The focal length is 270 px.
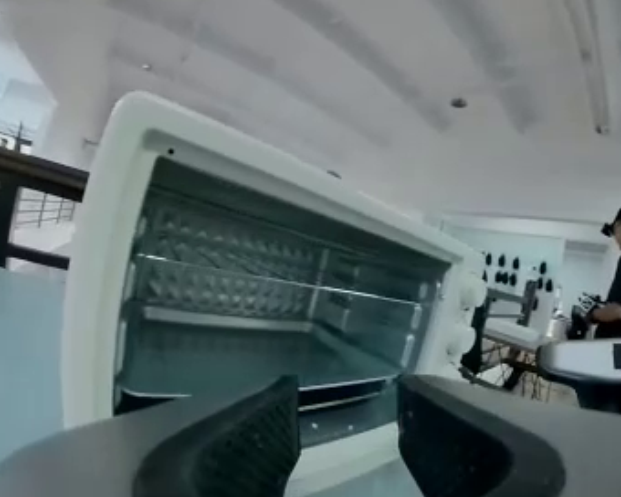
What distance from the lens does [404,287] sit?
360 mm

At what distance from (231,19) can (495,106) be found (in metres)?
3.82

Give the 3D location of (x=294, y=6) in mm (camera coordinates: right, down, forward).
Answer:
(-273, -2818, 2632)

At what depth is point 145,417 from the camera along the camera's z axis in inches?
2.49

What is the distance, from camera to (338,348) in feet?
1.45

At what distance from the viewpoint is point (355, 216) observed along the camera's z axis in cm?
20.9

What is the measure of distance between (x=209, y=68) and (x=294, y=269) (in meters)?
4.68

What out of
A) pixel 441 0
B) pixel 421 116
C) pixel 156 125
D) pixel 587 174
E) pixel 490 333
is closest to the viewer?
pixel 156 125

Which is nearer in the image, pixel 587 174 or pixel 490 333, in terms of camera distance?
pixel 490 333

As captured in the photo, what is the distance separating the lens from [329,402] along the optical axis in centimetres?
31.3

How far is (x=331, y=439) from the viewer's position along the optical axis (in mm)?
262

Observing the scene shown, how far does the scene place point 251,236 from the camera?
0.43 m

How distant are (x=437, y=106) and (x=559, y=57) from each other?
6.400 feet

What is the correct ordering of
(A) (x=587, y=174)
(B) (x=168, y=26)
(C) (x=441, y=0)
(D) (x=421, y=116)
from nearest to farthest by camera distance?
(C) (x=441, y=0) → (A) (x=587, y=174) → (B) (x=168, y=26) → (D) (x=421, y=116)

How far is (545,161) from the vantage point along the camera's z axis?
10.028 feet

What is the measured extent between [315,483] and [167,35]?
483.5 cm

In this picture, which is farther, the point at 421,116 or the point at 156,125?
the point at 421,116

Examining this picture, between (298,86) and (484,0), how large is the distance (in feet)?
9.75

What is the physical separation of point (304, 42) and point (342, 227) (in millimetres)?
4018

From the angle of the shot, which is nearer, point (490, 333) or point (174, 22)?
point (490, 333)

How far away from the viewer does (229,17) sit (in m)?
2.90

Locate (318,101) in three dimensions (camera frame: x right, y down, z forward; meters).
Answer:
(0.090, -2.522, 4.414)

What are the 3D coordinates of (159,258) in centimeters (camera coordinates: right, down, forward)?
(-20.6, 1.4, 36.3)
